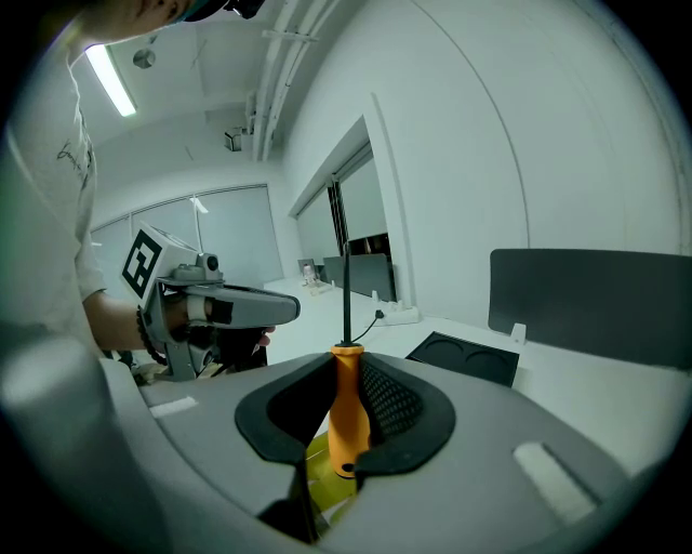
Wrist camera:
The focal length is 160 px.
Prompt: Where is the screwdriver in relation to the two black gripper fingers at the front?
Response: The screwdriver is between the two black gripper fingers.

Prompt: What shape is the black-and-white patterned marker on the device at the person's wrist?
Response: The marker is square.

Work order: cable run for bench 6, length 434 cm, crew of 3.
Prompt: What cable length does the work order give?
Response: The work order gives a cable length of 434 cm.

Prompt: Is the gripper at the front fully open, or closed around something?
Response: Closed around something

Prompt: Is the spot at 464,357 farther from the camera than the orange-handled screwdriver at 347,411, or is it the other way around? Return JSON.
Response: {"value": "spot at 464,357"}

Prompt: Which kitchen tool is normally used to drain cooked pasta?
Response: A colander

